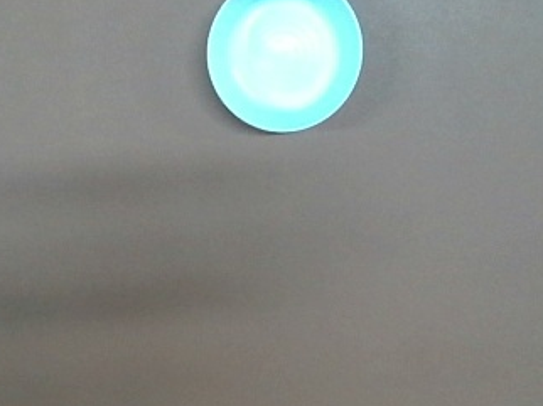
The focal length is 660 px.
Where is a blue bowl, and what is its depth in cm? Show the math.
Location: (284, 51)
Edges: (206, 52), (363, 52)
Span in pixels = 363 − 206 = 157 px
Physical span ≈ 12.5 cm
Depth = focal length × physical span ÷ span in pixels = 660 × 12.5 ÷ 157 = 52.5 cm
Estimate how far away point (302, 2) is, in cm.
52.7
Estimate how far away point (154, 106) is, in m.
0.561
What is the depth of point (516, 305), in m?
0.587
